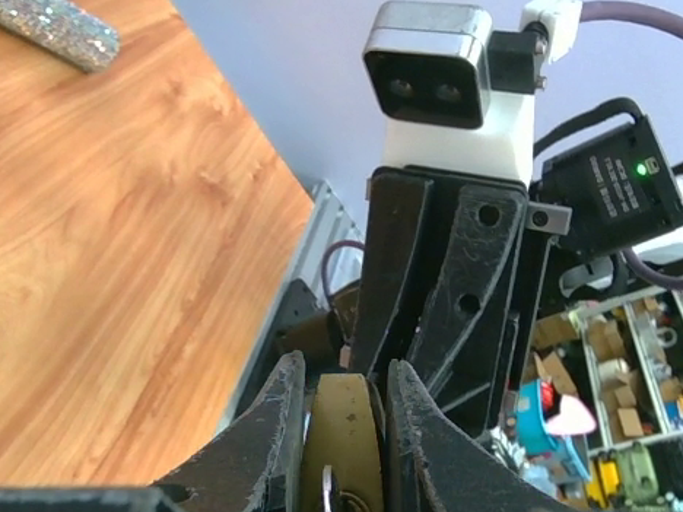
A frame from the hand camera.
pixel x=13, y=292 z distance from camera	382 mm
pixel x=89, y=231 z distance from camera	455 mm
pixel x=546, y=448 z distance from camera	3699 mm
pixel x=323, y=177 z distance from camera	848 mm
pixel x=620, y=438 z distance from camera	4166 mm
